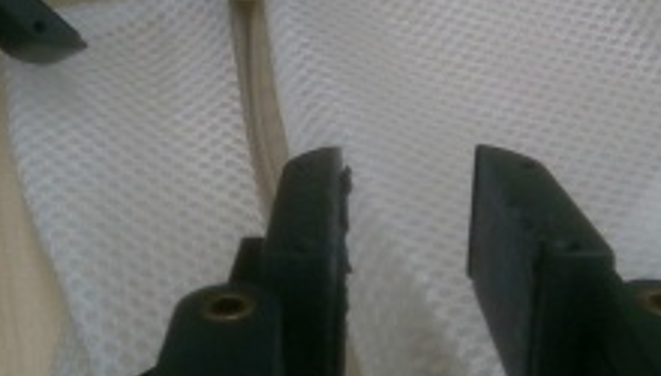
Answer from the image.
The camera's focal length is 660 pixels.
What's the depth to pixel 428,184?
A. 17.5 cm B. 6.8 cm C. 4.2 cm D. 10.9 cm
=> A
Which one's further back, pixel 175,121 or pixel 61,25?
A. pixel 61,25 B. pixel 175,121
=> B
how far away is pixel 512,269 from pixel 61,25
A. 8.7 cm B. 13.2 cm
=> B
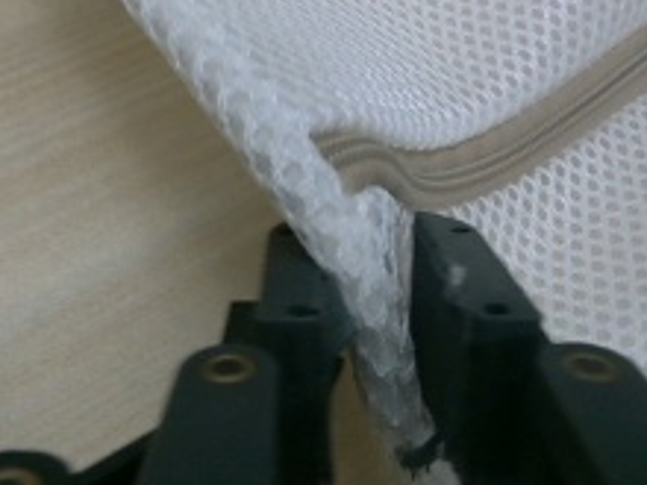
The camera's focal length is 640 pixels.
What's the depth to pixel 642,121?
A. 8.2 cm B. 29.4 cm C. 4.4 cm D. 15.6 cm
=> D
Which one's further back, pixel 460,404 or pixel 89,386?
A. pixel 89,386 B. pixel 460,404
=> A
how far away is pixel 413,307 from pixel 642,121
A. 1.8 cm B. 5.5 cm C. 3.1 cm D. 9.6 cm
=> D
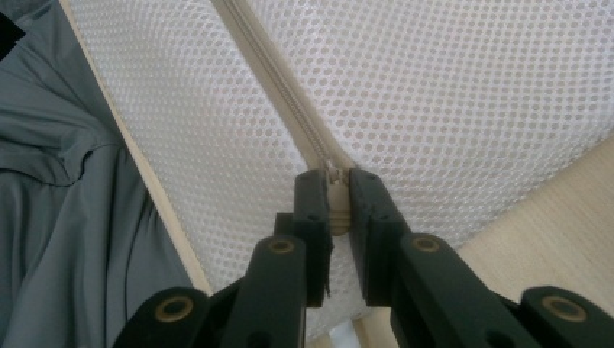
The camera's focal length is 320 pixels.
What's the depth to pixel 258,282?
A. 2.8 cm B. 0.7 cm C. 5.9 cm D. 1.4 cm
=> C
Which one's further back, pixel 64,58 or pixel 296,244?
A. pixel 296,244 B. pixel 64,58
=> B
how far away is pixel 258,282 from pixel 425,241
A. 3.8 cm B. 2.5 cm
=> A
